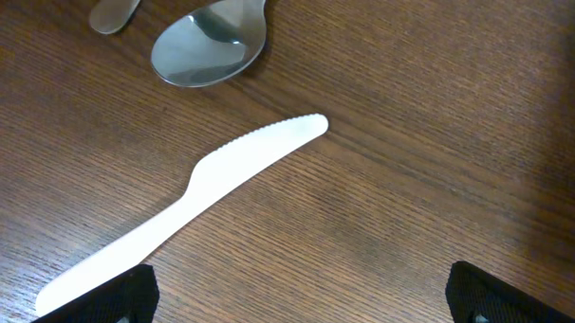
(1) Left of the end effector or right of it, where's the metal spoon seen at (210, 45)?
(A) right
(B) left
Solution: (B) left
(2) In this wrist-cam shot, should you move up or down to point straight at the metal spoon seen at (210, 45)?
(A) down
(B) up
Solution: (B) up
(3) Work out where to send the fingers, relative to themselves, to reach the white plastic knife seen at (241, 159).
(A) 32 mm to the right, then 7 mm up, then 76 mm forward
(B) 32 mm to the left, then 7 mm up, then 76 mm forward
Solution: (B) 32 mm to the left, then 7 mm up, then 76 mm forward
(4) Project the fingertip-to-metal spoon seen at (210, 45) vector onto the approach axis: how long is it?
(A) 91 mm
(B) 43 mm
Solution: (A) 91 mm
